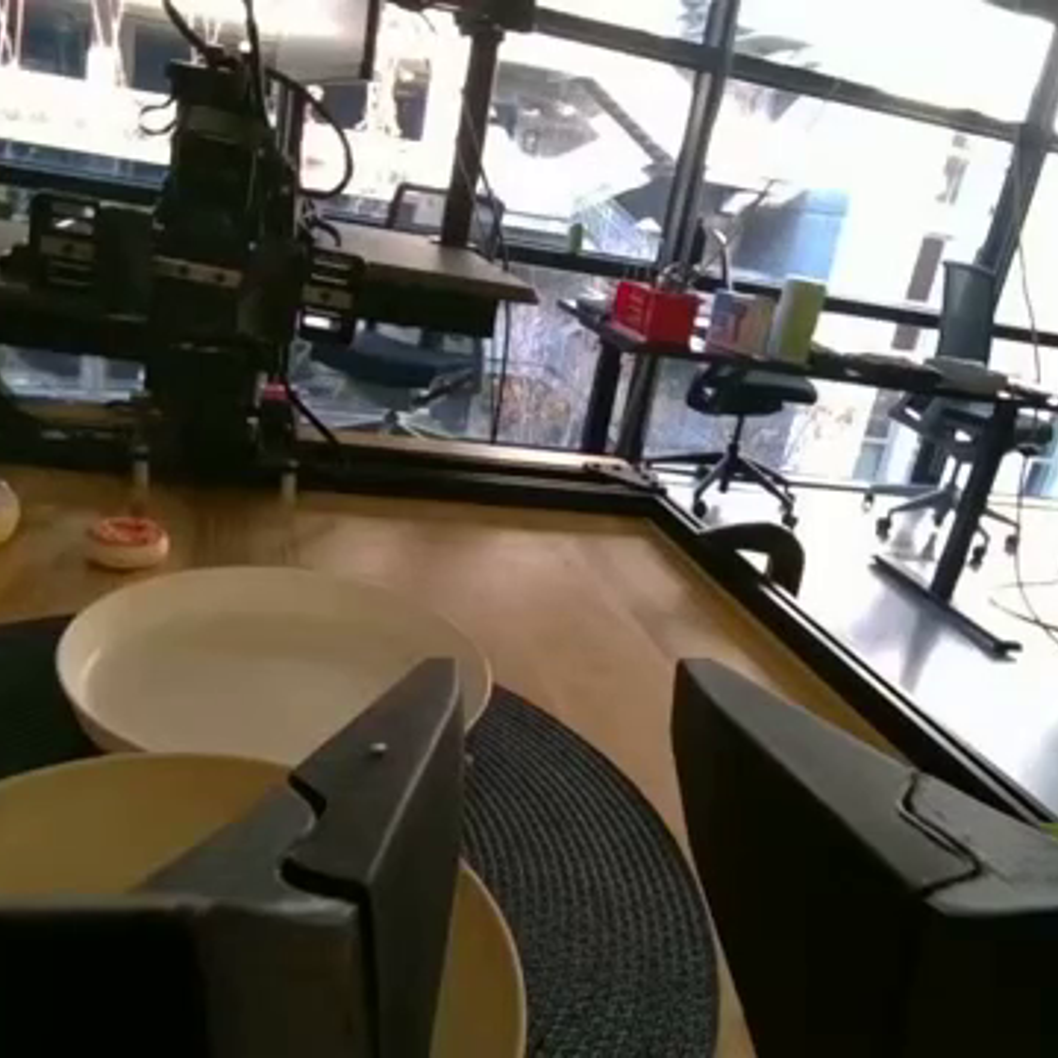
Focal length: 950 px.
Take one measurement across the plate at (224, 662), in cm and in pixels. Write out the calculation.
Actual size ≈ 18.9 cm
Edge pixels: (60, 667), (486, 667)
Size in pixels = 486 − 60 = 426 px
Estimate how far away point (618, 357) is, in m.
2.902
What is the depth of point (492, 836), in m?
0.384
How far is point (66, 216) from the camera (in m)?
0.528
